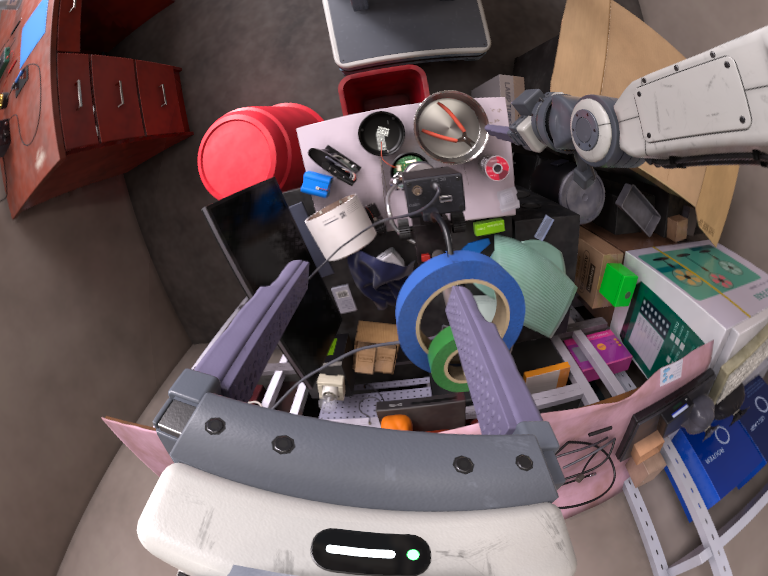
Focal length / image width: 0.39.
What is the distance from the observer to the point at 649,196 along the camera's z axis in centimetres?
71.1

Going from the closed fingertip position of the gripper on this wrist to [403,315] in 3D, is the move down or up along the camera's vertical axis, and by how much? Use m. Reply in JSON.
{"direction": "down", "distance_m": 0.022}

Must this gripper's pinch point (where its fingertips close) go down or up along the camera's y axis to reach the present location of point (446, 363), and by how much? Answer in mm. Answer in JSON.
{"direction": "down", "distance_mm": 62}

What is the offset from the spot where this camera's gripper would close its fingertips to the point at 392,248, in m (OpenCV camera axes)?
(0.022, -0.089, 0.507)

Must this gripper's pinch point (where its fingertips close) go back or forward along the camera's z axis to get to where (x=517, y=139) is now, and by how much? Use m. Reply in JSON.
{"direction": "forward", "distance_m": 0.155}

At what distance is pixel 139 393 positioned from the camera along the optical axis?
1.17 m

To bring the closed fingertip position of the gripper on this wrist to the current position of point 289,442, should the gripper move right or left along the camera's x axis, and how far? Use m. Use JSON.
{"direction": "left", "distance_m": 0.016}

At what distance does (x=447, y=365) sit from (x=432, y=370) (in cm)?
1.3

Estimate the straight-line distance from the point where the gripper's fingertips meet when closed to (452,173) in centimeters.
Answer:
18.5

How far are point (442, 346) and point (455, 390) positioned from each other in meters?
0.05

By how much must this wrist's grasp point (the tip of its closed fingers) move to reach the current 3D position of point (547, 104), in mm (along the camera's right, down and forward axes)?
(175, -192, 72)

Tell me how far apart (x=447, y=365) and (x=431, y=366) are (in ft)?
0.04

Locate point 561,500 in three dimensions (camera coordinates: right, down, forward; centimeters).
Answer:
(47.3, 56.6, 55.5)

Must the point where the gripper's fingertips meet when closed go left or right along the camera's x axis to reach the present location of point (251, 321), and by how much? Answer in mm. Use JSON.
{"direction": "left", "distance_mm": 46}

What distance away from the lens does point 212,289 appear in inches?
59.38

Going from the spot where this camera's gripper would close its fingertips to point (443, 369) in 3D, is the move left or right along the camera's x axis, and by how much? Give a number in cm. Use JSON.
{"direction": "right", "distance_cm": 5.1}

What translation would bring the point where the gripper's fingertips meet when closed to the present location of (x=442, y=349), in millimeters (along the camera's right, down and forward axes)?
(48, 49, 59)

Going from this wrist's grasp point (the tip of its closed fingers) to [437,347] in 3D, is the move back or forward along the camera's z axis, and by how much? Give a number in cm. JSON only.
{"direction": "forward", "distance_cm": 6.4}

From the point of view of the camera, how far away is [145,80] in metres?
0.71

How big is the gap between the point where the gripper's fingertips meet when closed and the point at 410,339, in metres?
0.09
